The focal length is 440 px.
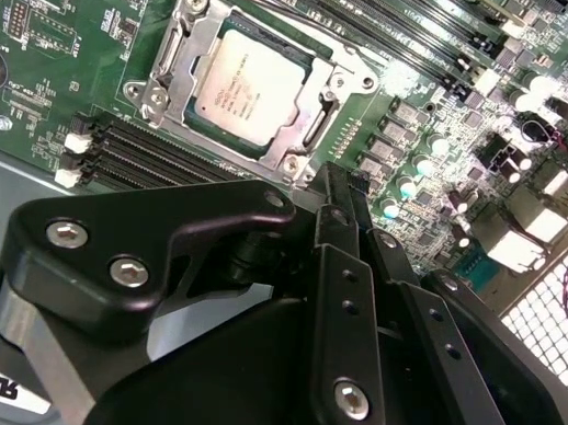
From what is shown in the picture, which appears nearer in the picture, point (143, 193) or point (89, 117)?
point (143, 193)

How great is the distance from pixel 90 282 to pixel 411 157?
7.04 inches

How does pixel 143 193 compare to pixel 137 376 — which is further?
pixel 143 193

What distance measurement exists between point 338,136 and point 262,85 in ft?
0.15

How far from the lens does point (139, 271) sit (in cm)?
7.4

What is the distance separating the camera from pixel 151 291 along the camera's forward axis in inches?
2.82

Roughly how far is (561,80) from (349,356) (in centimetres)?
18.8

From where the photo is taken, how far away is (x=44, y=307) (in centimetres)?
7.1

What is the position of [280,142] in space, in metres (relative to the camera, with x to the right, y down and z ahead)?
(-0.002, -0.033, 0.208)

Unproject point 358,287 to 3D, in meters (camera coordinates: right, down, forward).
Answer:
(0.015, 0.016, 0.090)

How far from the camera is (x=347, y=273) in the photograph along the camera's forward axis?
9.4cm

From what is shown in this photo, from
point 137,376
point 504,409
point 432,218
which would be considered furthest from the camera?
point 432,218

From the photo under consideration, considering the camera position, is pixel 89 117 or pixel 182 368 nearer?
pixel 182 368

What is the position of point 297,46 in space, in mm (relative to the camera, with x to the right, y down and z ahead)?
(6, -72, 186)

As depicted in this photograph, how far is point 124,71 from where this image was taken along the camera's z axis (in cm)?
20.3

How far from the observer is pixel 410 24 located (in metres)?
0.18

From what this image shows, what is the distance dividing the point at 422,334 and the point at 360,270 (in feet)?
0.06

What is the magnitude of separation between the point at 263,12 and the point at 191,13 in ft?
0.10

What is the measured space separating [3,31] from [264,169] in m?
0.13

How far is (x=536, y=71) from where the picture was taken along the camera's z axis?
19.0 cm

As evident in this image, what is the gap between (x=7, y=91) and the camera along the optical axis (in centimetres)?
21.1

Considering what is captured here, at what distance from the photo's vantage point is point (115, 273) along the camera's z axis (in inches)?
2.80

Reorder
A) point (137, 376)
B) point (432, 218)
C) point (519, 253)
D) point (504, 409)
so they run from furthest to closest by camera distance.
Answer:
point (432, 218) → point (519, 253) → point (504, 409) → point (137, 376)
